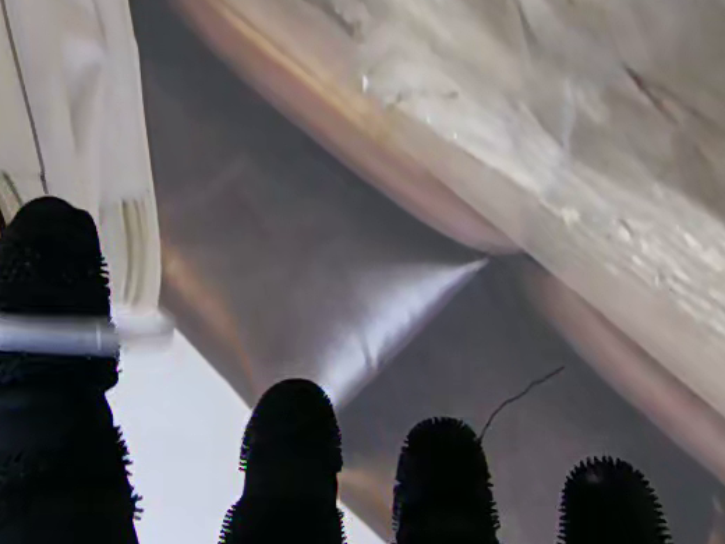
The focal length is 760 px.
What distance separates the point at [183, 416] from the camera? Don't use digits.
five hundred sixty-seven millimetres
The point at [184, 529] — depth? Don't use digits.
five hundred fifty-one millimetres
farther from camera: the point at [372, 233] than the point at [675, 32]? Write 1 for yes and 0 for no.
1
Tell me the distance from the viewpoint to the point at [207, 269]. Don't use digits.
five hundred eighty-eight millimetres
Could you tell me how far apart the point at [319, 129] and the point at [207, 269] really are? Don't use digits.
one hundred forty-four millimetres
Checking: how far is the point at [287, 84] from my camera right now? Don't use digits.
six hundred seventeen millimetres
